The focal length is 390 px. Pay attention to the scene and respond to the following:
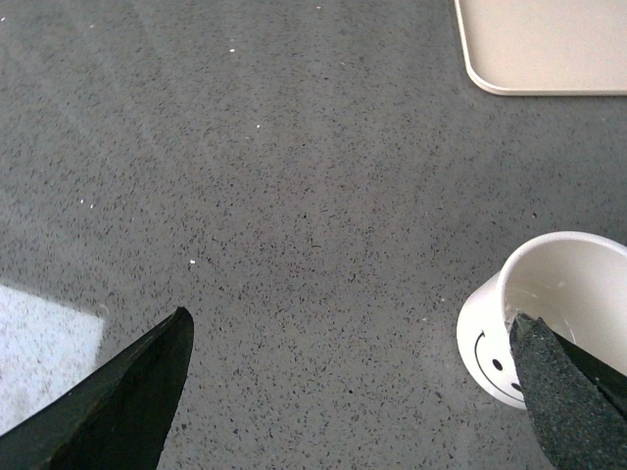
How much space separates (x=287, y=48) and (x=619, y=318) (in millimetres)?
353

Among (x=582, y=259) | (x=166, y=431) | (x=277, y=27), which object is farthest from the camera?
(x=277, y=27)

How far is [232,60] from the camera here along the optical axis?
38.4 centimetres

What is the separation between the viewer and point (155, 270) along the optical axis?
294mm

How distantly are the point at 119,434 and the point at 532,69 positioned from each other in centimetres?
43.1

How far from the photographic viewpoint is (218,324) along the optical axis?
0.28m

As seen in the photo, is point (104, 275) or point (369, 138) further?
point (369, 138)

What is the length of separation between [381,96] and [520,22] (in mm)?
177

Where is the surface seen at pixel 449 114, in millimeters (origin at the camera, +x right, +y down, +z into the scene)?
(122, -114, 348)

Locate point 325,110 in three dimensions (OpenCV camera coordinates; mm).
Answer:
(12, -118, 354)

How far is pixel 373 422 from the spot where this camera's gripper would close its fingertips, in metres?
0.18

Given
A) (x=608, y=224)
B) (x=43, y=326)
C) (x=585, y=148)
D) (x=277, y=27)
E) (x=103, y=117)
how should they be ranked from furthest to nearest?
(x=277, y=27) → (x=103, y=117) → (x=585, y=148) → (x=608, y=224) → (x=43, y=326)

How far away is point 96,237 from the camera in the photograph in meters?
0.31

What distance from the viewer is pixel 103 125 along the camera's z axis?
0.35 meters

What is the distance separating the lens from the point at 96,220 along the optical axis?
0.31 meters

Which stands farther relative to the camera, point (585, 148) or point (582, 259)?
point (585, 148)

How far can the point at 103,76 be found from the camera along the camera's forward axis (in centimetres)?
38.1

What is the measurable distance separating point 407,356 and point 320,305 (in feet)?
0.23

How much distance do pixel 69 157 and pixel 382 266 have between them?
28.7 cm

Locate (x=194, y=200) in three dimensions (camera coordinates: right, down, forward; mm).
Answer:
(-97, -33, 318)

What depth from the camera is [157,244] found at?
0.994 ft

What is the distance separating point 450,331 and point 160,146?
0.28 metres

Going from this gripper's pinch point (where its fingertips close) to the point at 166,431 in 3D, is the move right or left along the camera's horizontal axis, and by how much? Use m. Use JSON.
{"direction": "left", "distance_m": 0.042}

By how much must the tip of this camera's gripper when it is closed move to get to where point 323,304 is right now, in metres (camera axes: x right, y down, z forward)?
(-0.001, 0.024, 0.181)

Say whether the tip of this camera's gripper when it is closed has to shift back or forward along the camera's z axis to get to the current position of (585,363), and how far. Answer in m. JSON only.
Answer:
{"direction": "back", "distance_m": 0.023}

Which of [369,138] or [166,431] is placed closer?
[166,431]

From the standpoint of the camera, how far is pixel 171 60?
1.271ft
